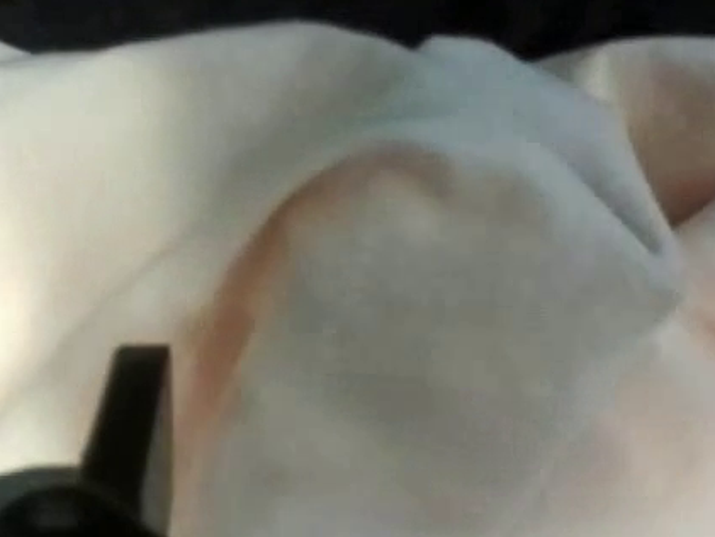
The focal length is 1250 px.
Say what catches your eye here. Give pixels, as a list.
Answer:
- peach cloth (439, 364)

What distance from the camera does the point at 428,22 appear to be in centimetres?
24.2

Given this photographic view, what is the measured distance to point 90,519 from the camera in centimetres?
11.4

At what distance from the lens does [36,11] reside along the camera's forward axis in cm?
24.0

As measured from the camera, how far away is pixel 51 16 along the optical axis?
24.0cm
